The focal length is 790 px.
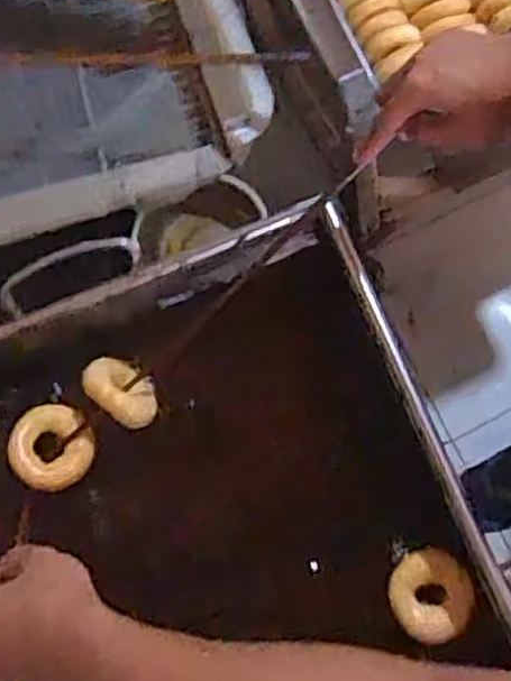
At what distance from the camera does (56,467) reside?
76.9 cm

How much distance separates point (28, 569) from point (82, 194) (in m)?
0.331

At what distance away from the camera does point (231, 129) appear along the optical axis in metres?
0.787

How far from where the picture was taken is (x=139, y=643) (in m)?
0.540

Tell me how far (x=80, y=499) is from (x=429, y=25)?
60.4 centimetres

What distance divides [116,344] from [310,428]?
0.688 feet

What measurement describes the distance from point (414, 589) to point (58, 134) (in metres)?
0.600

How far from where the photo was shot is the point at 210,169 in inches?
30.99

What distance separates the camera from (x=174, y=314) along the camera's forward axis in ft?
2.720

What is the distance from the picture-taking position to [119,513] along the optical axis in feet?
2.599

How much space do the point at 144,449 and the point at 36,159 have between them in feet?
1.137

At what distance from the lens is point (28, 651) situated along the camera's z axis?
58.5cm

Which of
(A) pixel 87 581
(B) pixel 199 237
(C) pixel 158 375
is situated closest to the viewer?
(A) pixel 87 581

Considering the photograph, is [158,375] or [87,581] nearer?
[87,581]

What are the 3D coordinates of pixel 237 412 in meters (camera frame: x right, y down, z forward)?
(-0.015, 0.065, 0.823)

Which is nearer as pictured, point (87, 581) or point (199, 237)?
point (87, 581)

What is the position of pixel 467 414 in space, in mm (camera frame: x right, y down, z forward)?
(394, 131, 1489)

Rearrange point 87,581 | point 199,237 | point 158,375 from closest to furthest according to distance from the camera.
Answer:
1. point 87,581
2. point 158,375
3. point 199,237

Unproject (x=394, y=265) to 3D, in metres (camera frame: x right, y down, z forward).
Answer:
(0.274, -0.149, 1.545)

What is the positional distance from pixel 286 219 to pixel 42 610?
0.358m

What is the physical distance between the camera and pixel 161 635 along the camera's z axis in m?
0.542

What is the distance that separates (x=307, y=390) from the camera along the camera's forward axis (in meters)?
0.828
